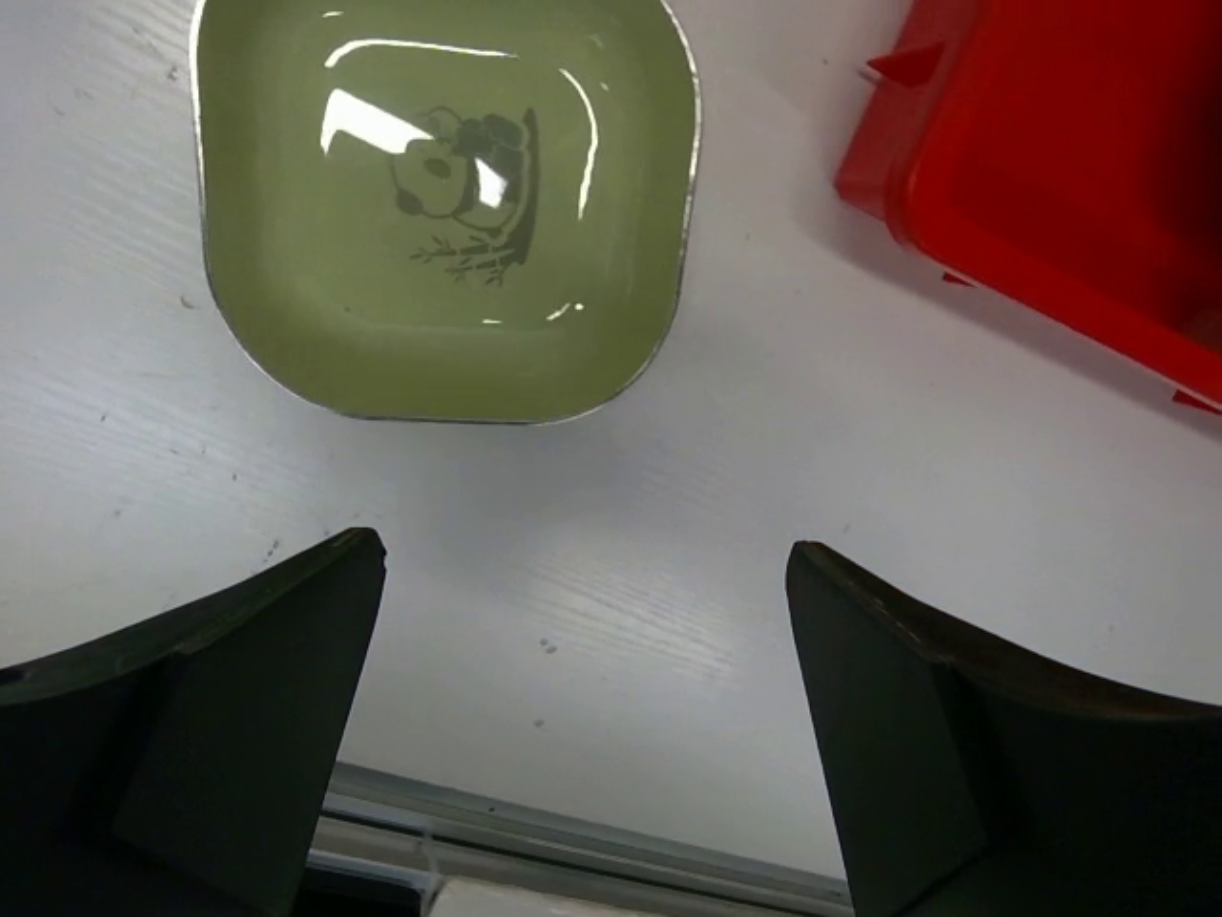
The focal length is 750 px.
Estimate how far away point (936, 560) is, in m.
0.354
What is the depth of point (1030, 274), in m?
0.227
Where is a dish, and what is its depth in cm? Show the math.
Position in the image: (447, 182)
Endpoints: (205, 211), (690, 211)
Apparent size = 690 - 205 = 485 px
Physical size ~ 14.8 cm
Depth = focal length * physical size / apparent size = 750 * 14.8 / 485 = 22.9 cm
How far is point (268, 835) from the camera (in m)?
0.103
